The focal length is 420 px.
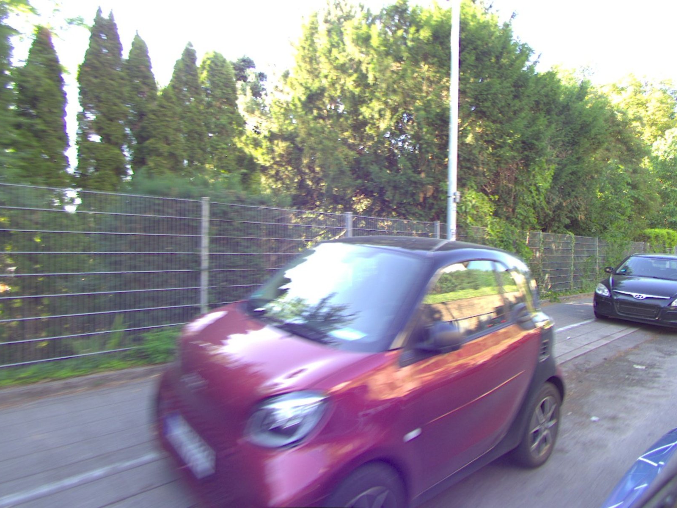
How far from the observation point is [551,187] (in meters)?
12.1

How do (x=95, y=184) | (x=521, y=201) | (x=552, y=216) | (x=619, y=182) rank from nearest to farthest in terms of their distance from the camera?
(x=95, y=184), (x=521, y=201), (x=552, y=216), (x=619, y=182)

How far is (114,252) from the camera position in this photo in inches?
180

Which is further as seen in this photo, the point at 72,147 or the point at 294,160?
the point at 294,160

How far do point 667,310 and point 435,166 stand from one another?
5.00 meters

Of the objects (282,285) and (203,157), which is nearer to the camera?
(282,285)

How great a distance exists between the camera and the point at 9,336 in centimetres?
775

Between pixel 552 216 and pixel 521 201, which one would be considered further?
pixel 552 216

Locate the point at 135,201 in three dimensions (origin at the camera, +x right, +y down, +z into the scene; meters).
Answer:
(-2.49, -0.61, 5.00)

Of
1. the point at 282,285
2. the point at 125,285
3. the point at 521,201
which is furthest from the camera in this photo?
the point at 521,201

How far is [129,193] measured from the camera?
512 centimetres

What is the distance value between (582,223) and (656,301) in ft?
26.1

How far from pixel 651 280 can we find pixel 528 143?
12.6 feet

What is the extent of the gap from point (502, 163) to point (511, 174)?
3.86 feet

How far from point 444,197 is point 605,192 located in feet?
35.5

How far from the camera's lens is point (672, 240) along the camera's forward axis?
25.6m

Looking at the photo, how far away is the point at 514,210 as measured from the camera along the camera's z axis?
36.1 feet

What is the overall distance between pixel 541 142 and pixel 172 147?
837cm

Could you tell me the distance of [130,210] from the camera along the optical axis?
5.08 metres

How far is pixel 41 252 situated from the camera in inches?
282

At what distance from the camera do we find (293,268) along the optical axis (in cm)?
314

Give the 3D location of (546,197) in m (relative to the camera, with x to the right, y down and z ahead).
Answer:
(5.71, -1.50, 11.94)

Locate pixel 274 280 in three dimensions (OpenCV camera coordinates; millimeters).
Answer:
(-465, 187, 3018)
